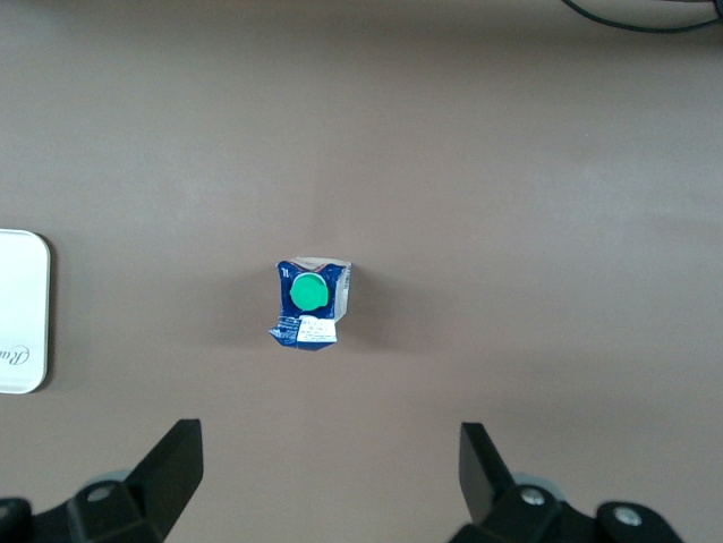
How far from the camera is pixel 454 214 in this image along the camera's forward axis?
1.909ft

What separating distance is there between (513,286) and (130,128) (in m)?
0.552

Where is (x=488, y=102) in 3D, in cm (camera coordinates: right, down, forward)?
(16.8, -22.2, 57.4)

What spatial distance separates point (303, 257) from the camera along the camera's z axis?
587 millimetres

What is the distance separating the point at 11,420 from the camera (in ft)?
1.972

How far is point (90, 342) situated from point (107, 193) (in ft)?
0.671

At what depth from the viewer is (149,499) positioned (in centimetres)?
11.4

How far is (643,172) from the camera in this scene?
57.7 centimetres

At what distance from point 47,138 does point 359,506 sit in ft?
2.141

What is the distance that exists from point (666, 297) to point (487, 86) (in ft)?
1.221

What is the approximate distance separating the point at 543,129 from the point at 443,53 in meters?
0.165

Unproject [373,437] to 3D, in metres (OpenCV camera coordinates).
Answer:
(0.016, 0.227, 0.598)

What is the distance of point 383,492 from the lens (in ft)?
1.975

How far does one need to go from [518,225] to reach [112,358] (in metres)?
0.578

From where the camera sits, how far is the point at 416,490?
601 millimetres

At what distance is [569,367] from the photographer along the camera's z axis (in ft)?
1.938

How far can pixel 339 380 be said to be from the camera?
595 millimetres

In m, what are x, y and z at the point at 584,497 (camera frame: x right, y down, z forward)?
(0.309, 0.313, 0.599)
